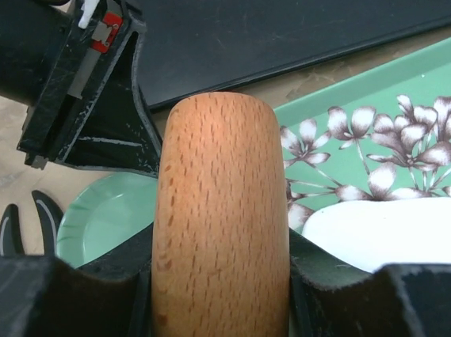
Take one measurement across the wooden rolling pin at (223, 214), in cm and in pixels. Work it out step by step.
Physical size ≈ 3.3 cm
Edges: (155, 214), (286, 214)
Apparent size = 286 − 155 = 131 px
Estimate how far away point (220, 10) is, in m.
0.322
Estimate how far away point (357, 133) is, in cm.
24.7
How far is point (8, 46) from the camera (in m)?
0.162
